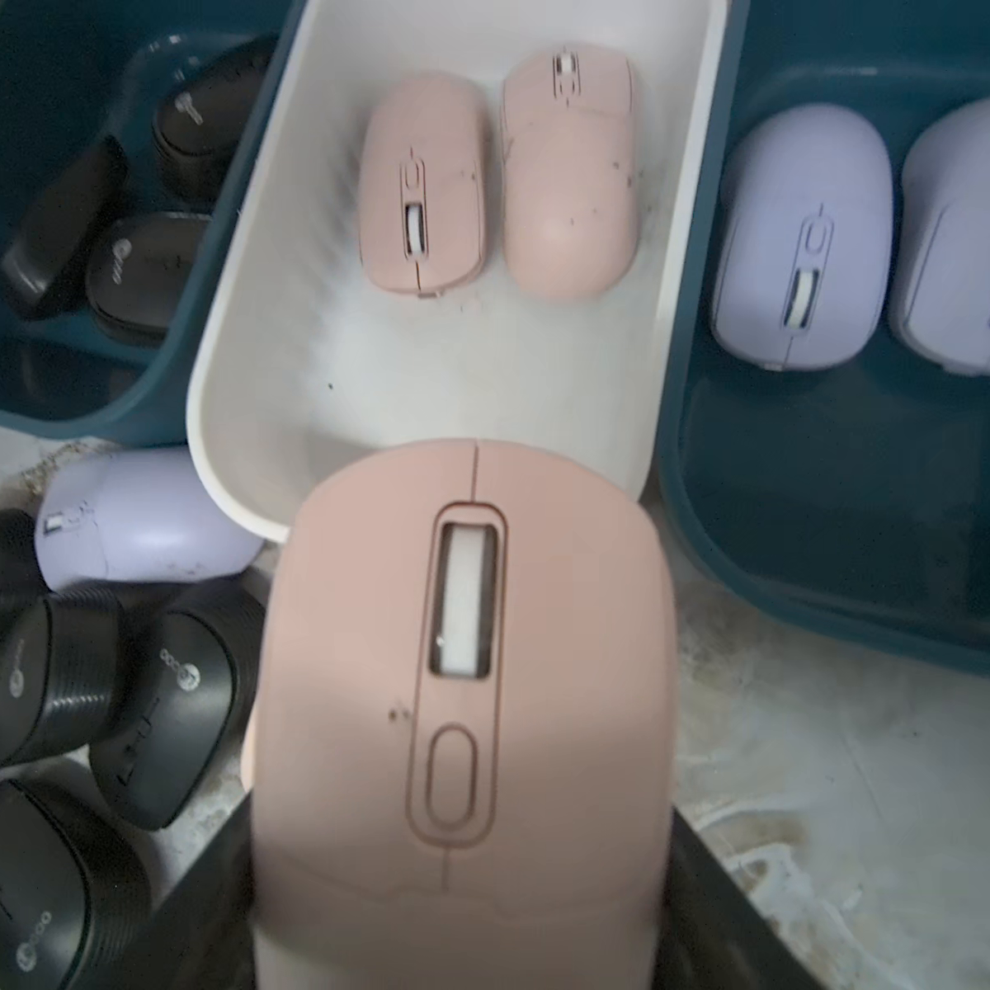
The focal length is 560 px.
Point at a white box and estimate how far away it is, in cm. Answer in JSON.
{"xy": [337, 369], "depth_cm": 26.3}
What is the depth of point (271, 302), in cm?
22.8
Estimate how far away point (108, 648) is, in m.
0.21
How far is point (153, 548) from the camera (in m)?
0.23
